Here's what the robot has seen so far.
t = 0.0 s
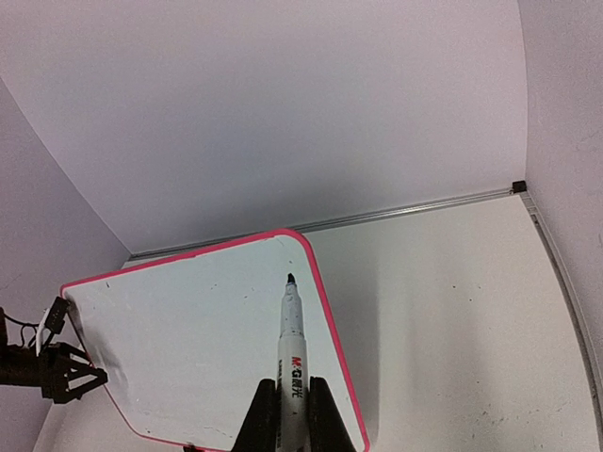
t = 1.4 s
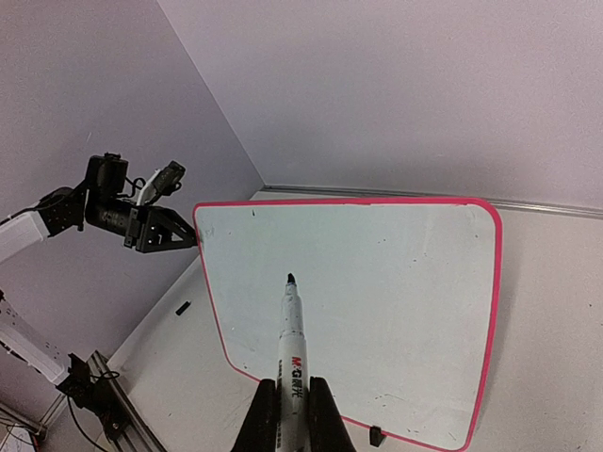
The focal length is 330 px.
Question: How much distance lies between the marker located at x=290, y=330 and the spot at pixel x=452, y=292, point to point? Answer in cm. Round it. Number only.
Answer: 21

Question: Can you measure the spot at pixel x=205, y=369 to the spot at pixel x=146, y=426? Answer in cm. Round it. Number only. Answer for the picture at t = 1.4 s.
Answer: 18

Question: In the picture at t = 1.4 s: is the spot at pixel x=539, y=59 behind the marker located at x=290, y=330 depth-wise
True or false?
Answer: true

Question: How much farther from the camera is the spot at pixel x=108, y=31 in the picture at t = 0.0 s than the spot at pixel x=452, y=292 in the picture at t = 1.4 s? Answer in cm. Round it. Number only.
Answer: 24

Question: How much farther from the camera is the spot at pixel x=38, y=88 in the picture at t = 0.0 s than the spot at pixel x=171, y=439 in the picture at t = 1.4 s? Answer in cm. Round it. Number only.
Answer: 13

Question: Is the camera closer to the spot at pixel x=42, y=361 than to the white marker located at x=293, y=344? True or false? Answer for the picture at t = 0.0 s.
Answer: false

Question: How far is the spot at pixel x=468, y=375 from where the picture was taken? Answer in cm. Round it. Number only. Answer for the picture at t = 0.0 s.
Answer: 37

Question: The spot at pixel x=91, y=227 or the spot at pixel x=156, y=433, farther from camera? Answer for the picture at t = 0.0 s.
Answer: spot at pixel x=91, y=227

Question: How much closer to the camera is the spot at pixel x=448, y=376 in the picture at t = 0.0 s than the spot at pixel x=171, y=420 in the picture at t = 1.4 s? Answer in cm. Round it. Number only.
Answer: 14

